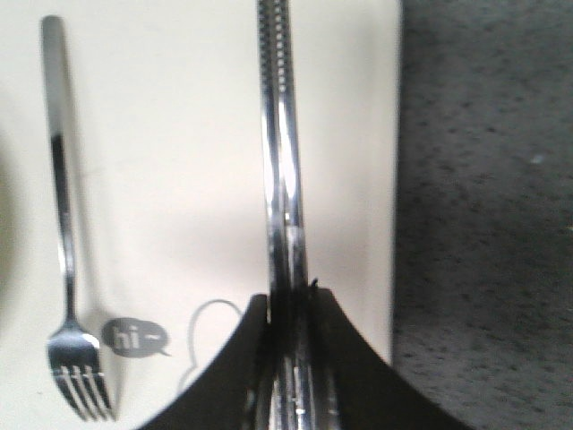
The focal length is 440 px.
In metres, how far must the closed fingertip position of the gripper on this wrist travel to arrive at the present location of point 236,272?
0.09

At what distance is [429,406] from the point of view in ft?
0.21

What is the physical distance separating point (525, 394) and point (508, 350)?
0.77 inches

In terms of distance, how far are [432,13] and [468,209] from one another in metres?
0.08

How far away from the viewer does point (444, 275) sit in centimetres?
18.9

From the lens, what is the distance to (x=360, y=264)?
0.627ft

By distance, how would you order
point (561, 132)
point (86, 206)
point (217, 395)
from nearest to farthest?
point (217, 395)
point (561, 132)
point (86, 206)

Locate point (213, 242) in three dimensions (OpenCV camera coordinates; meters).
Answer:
(-0.032, 0.017, 0.199)

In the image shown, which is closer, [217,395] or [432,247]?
[217,395]

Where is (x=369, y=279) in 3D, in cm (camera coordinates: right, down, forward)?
(3.7, 3.2, 19.0)

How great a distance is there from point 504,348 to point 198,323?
0.433ft

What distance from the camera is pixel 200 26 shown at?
196mm

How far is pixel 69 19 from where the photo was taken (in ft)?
0.67

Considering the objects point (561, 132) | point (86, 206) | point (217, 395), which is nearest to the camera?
point (217, 395)

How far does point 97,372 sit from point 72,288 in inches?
1.53

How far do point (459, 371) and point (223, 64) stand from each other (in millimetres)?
167

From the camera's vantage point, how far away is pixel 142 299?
0.20m

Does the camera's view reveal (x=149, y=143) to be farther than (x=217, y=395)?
Yes

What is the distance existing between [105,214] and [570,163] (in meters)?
0.20

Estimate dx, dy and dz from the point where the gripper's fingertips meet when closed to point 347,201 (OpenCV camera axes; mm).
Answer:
(25, -33, 75)

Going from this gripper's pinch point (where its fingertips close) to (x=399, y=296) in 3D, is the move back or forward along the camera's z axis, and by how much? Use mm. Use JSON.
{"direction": "forward", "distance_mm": 75}

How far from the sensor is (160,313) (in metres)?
0.20

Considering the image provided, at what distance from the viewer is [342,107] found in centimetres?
19.1

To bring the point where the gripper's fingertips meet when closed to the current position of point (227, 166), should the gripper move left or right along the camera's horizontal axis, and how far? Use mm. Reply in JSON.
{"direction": "left", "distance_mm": 28}

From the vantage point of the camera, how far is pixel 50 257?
20.6cm

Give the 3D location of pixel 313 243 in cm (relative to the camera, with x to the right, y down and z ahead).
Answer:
(1.3, 1.7, 19.3)
